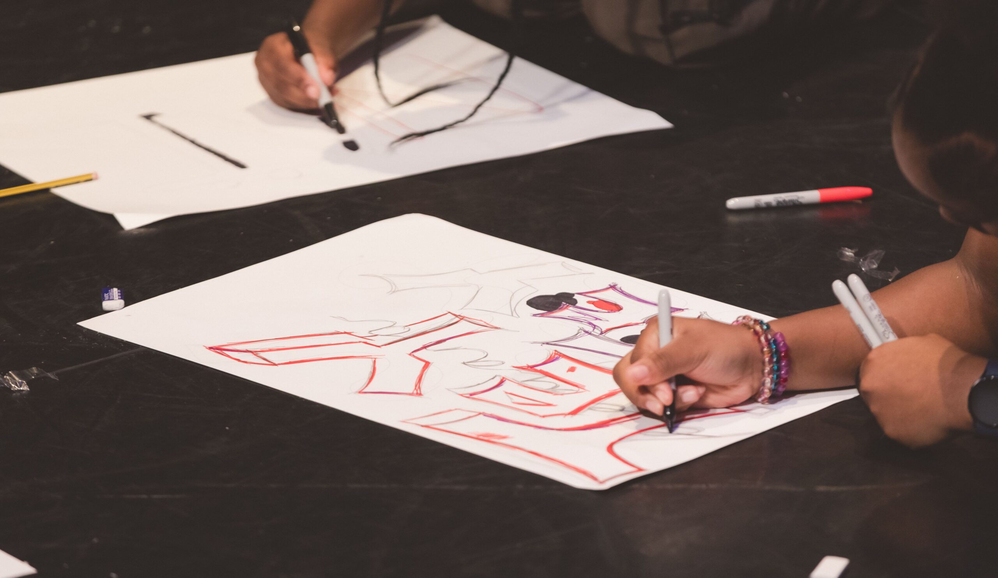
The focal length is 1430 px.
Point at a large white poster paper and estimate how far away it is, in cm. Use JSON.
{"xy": [452, 346], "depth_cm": 116.9}
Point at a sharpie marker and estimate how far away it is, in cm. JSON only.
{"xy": [798, 198], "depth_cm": 140.4}
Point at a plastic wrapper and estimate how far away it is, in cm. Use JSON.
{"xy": [868, 262], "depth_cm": 129.5}
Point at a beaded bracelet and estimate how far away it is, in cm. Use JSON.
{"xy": [770, 357], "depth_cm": 110.6}
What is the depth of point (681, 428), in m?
1.08
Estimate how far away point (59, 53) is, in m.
1.88
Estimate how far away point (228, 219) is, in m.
1.41
